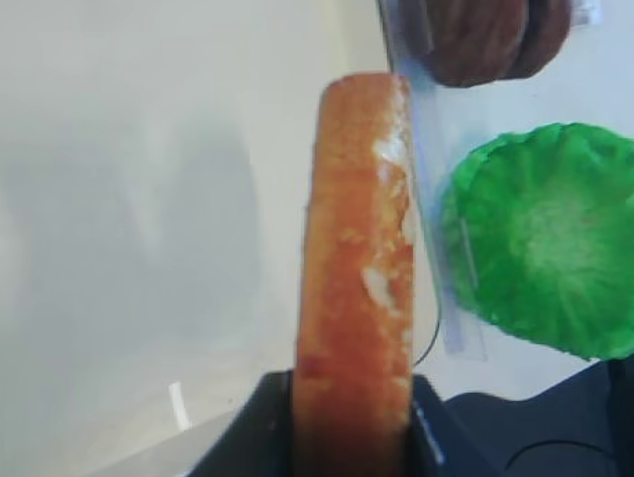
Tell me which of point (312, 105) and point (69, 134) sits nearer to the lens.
Point (69, 134).

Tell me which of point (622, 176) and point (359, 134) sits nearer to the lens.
Point (359, 134).

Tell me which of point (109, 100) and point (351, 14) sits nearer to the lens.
Point (109, 100).

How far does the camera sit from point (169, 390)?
30.6 cm.

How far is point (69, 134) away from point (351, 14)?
14.8 cm.

